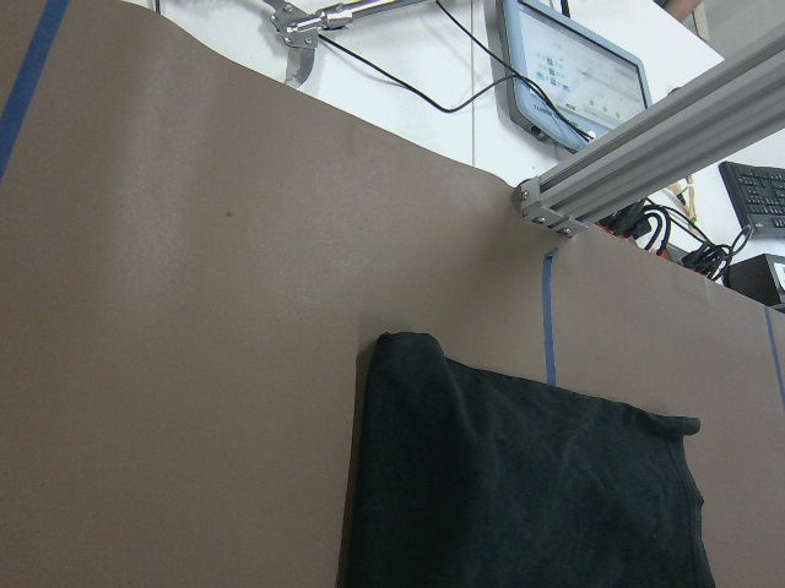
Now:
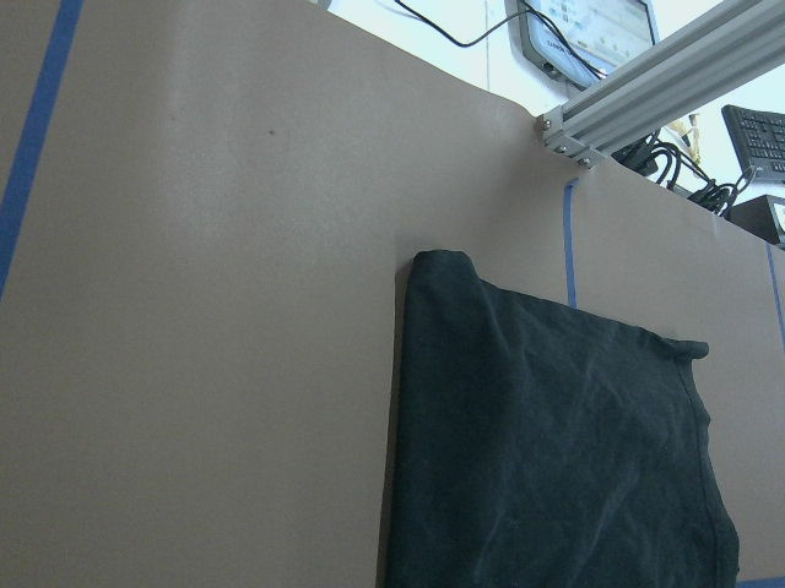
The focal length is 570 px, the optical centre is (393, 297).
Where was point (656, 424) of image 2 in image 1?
[642, 510]
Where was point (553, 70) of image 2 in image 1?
[541, 133]
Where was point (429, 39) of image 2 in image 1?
[413, 106]
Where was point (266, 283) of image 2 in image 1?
[214, 373]
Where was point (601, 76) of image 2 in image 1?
[589, 139]
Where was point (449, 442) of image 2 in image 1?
[409, 541]
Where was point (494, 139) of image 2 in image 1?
[469, 211]
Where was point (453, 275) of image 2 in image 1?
[417, 358]
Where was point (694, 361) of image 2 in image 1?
[686, 438]
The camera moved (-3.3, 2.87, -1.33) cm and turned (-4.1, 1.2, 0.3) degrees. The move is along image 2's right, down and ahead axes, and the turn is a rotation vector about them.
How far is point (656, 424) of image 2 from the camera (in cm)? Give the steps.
Same point in image 1: (642, 510)
Lens distortion: small
Corrected for the turn = (642, 510) rotated by (4.1, -1.2, -0.3) degrees = (623, 462)
Parallax in y = 462 - 424 = 38 px
Pixels from centre = 462 - 297 = 165 px
Depth = (focal length × move down - pixels from centre × move ahead) / parallax = (570 × 2.87 - 165 × (-1.33)) / 38 = (1635.9 - (-219.45)) / 38 = 1855.35 / 38 = 48.8 cm
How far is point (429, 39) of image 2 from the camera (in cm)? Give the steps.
Same point in image 1: (413, 106)
Lens distortion: small
Corrected for the turn = (413, 106) rotated by (4.1, -1.2, -0.3) degrees = (400, 59)
Parallax in x = 400 - 429 = -29 px
Pixels from centre = 400 - 393 = 7 px
Depth = (focal length × move right - pixels from centre × move ahead) / parallax = (570 × (-3.3) - 7 × (-1.33)) / (-29) = (-1881 - (-9.31)) / (-29) = -1871.69 / (-29) = 64.5 cm
